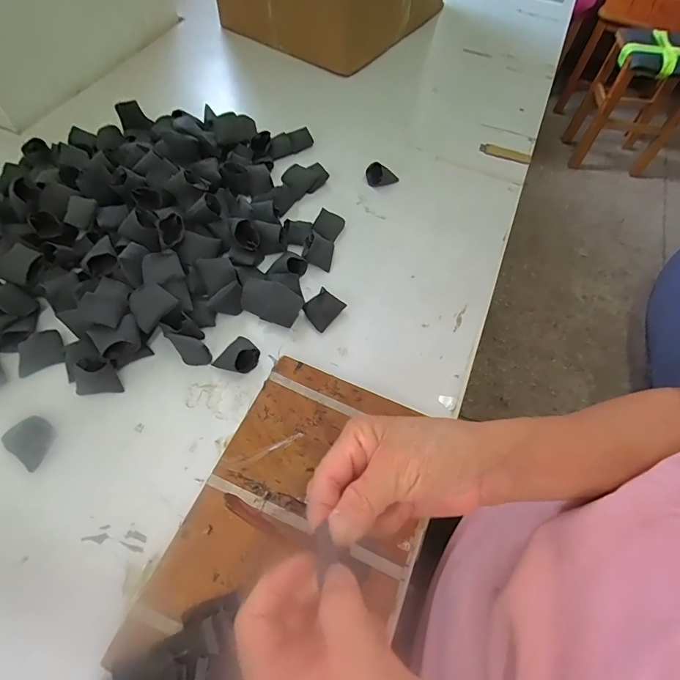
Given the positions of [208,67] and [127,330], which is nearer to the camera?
[127,330]

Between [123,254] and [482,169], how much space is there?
1.652 feet

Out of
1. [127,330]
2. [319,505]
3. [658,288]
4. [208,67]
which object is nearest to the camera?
[319,505]

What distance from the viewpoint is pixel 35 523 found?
0.344 meters

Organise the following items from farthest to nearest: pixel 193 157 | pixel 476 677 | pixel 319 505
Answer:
pixel 193 157 > pixel 476 677 > pixel 319 505

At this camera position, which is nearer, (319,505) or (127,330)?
(319,505)

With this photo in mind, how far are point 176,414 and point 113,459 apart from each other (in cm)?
6.4

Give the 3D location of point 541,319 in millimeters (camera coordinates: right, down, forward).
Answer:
(684, -68, 1394)

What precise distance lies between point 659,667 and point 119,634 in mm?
329

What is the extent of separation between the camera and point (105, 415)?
1.282 feet

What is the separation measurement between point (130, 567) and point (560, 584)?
31.2 centimetres

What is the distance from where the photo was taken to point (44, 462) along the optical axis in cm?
37.1

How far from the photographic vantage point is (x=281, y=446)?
0.372 metres

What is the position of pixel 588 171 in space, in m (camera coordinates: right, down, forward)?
(1.044, -0.711, 1.732)

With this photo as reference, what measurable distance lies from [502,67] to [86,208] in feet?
2.404

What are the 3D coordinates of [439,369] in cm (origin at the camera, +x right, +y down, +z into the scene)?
(10.5, 3.1, 43.4)

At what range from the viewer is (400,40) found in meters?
0.722

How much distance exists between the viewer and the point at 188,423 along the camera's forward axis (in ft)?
1.281

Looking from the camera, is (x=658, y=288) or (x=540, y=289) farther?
(x=540, y=289)

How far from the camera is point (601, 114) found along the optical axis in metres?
1.594

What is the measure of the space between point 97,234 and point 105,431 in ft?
0.789

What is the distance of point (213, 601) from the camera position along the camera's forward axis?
30.2 centimetres

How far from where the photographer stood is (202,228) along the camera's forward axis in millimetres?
471
